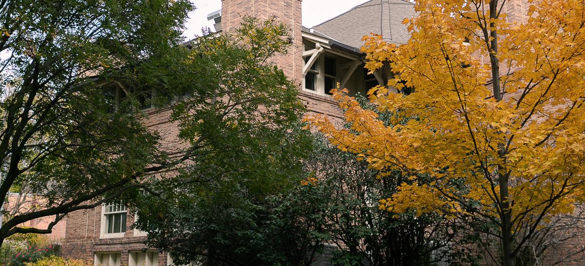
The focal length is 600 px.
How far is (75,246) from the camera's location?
2186cm

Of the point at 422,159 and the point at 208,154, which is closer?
the point at 422,159

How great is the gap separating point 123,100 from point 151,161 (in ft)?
5.36

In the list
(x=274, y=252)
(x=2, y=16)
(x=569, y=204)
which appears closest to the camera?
(x=569, y=204)

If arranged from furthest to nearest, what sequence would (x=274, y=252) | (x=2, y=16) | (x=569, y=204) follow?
(x=274, y=252) > (x=2, y=16) > (x=569, y=204)

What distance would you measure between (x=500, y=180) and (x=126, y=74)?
6.26m

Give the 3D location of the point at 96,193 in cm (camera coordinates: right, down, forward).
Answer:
(-355, 110, 1070)

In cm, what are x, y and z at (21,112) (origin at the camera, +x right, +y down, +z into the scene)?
(-554, -42, 1196)

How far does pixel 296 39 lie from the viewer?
18.8 metres

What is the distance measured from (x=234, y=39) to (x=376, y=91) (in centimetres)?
779

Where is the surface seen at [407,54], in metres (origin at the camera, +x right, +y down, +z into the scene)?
(1.44, -0.98, 7.66)

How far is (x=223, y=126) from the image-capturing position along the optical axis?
1073 centimetres

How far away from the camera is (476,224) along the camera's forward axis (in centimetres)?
1302

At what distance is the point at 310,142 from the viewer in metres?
11.6

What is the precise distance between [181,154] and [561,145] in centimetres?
707

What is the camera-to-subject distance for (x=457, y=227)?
13.1 m

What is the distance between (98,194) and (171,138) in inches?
324

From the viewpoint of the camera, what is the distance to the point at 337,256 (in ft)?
42.6

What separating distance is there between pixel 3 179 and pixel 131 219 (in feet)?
17.1

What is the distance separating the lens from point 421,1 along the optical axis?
789 cm

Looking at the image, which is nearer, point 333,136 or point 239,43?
point 333,136

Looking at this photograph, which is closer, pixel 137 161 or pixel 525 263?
pixel 137 161

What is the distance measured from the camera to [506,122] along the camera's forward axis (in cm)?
678
